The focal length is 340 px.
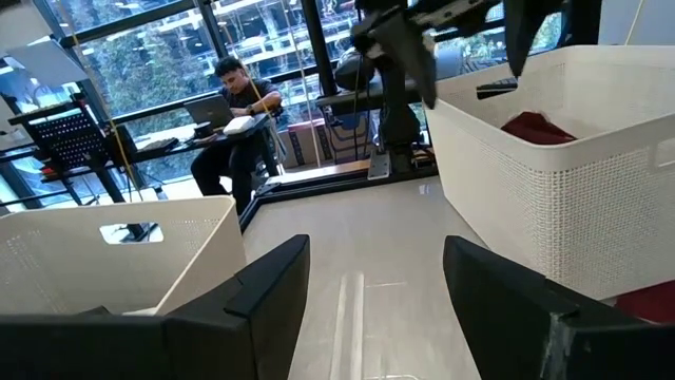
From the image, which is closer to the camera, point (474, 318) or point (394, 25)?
point (474, 318)

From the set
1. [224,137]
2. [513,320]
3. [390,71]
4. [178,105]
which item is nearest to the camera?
[513,320]

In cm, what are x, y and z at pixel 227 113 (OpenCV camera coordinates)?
(-83.3, -59.6, 250.7)

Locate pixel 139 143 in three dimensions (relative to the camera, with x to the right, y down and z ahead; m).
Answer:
(-1.534, -0.393, 2.591)

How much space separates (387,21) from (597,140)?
189 mm

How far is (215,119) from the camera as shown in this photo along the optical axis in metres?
2.529

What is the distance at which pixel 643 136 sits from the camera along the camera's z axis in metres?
0.269

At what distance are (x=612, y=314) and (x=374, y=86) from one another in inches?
45.77

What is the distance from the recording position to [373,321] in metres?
0.462

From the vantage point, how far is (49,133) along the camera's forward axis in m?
2.354

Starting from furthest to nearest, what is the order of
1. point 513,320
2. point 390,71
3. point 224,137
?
1. point 224,137
2. point 390,71
3. point 513,320

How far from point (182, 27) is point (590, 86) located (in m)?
3.688

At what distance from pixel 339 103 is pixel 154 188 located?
256.5 cm

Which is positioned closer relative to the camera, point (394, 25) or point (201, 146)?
point (394, 25)

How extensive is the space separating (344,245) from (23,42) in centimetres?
428.7

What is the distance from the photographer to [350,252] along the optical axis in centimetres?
61.4

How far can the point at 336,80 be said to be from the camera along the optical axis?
118.0 centimetres

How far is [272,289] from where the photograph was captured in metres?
0.069

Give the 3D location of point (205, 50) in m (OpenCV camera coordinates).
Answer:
(-1.351, -1.439, 3.386)

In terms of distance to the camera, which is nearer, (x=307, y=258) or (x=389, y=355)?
(x=307, y=258)

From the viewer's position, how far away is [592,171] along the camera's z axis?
0.278 m

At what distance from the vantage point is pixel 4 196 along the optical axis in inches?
117.29

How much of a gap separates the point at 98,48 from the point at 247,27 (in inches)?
58.86
